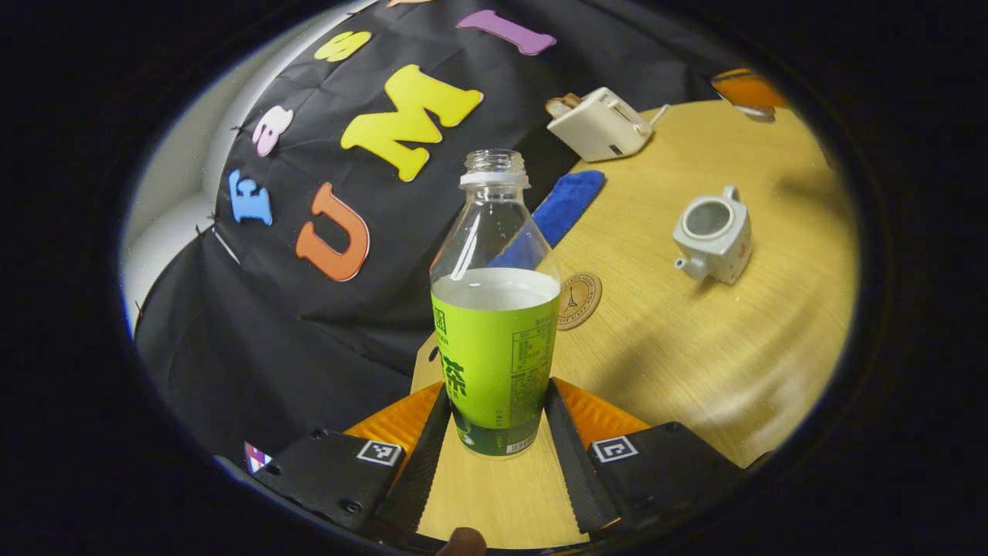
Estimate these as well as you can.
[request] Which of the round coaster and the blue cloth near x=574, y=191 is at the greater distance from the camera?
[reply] blue cloth
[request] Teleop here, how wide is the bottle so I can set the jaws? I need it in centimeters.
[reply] 5.1
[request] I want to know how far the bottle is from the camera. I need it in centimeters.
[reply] 9.1
